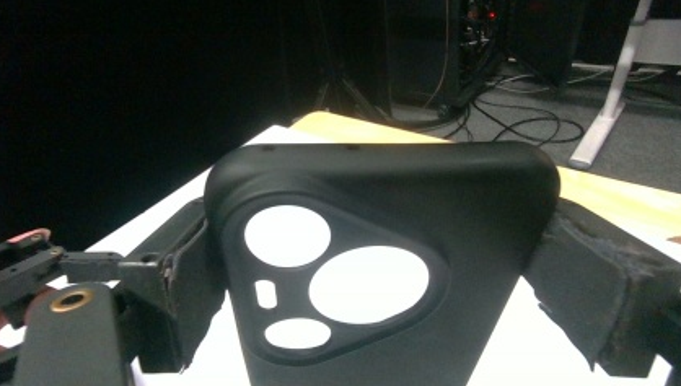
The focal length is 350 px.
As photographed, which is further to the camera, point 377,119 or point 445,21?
point 377,119

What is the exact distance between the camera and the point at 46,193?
847 millimetres

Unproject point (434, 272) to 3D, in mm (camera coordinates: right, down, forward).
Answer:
(22, 19, 84)

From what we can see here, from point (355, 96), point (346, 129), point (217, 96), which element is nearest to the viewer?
point (346, 129)

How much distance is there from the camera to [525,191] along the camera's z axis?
7.6 cm

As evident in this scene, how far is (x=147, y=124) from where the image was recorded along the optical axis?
1017 millimetres

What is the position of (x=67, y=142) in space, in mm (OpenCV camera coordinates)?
(-668, -124, 856)

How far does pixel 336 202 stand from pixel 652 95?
203.8 centimetres

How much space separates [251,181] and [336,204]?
0.058 ft

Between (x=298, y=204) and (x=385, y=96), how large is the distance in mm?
1533

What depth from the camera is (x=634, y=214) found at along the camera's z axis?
35.7cm

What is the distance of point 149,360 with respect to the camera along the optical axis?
7.2 centimetres

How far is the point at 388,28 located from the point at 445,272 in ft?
4.673

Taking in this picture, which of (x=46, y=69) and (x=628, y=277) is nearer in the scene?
(x=628, y=277)

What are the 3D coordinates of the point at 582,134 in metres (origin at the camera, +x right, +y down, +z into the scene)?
(0.979, -0.238, 1.423)

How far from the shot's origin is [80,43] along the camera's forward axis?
2.723 ft

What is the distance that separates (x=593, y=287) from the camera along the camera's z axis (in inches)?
2.77

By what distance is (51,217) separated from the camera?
0.869 meters

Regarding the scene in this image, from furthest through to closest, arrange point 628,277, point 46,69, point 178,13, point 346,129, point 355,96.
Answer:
point 355,96 > point 178,13 > point 46,69 > point 346,129 > point 628,277

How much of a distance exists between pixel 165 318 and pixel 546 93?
1.992 metres

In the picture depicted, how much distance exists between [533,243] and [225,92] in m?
1.275

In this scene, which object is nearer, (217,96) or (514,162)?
(514,162)

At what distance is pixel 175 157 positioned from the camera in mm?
1121
